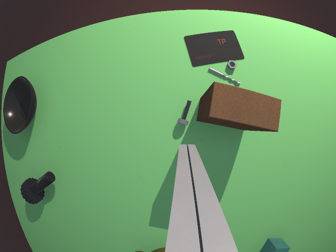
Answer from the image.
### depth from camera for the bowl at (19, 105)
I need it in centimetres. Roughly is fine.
roughly 24 cm

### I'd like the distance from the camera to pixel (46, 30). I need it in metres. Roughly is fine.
roughly 0.97 m

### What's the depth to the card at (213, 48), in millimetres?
roughly 221 mm

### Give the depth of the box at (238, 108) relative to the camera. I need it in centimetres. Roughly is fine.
roughly 13 cm

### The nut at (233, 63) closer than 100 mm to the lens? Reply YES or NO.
NO

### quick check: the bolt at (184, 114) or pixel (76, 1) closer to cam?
the bolt at (184, 114)

